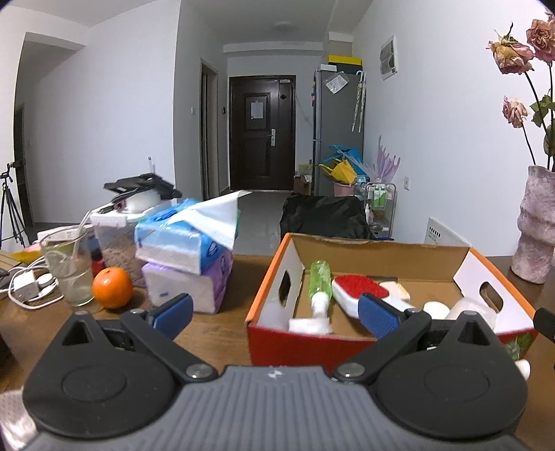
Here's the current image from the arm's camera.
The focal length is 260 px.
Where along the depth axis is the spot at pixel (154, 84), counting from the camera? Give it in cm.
211.7
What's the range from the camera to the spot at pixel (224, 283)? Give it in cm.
36.4
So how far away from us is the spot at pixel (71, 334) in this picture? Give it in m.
0.066
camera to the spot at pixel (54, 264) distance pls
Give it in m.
0.280
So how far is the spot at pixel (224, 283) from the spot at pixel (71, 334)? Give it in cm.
30.1
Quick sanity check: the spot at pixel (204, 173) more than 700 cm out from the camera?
No.
